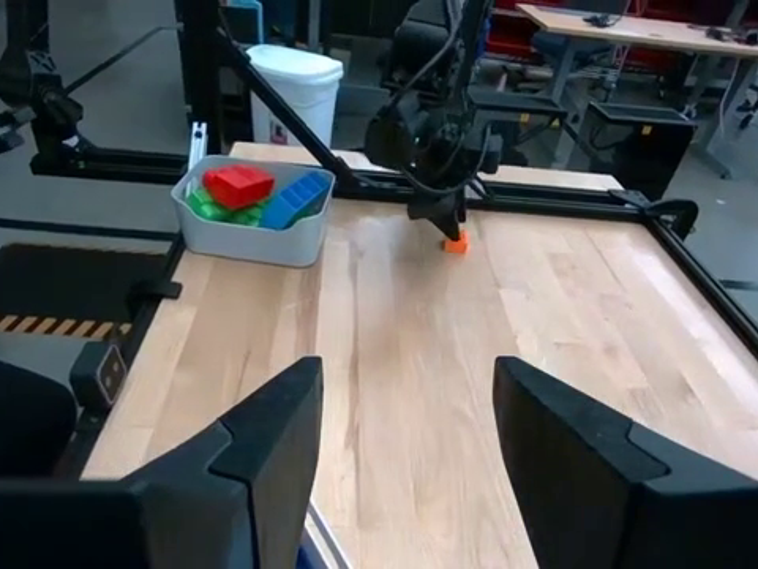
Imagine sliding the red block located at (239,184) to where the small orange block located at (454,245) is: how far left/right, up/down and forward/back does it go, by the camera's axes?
28.8 centimetres to the right; 7.3 centimetres down; 7.7 centimetres forward
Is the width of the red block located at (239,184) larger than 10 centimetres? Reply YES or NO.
NO
